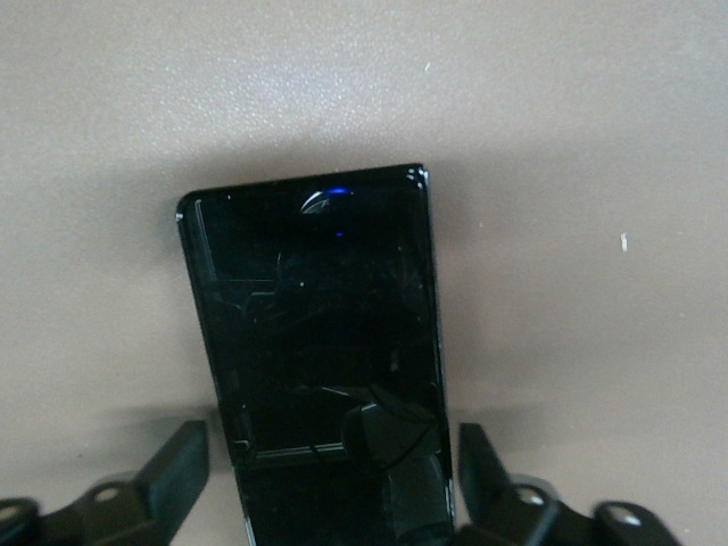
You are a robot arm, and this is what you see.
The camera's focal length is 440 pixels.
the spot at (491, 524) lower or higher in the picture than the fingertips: Lower.
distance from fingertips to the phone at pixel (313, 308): 2.5 inches.
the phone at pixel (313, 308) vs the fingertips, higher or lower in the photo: Higher.
